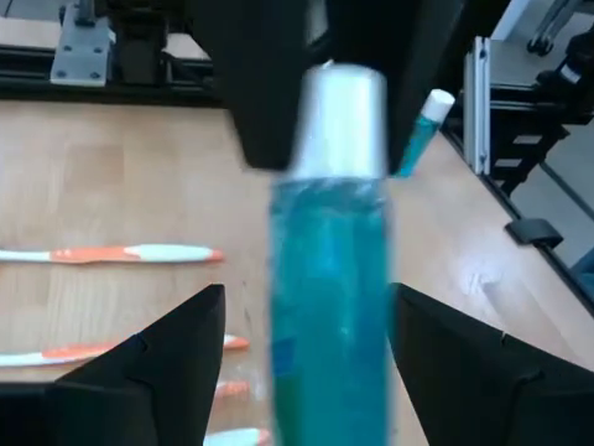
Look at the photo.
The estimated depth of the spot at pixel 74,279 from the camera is 25.6cm.
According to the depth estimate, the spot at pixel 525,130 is 59.3cm from the camera.
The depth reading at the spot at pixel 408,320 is 9.3cm.
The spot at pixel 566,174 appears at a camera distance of 222.6cm.
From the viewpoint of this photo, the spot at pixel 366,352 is 6.9cm away.
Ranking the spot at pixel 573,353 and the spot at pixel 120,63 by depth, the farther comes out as the spot at pixel 120,63.
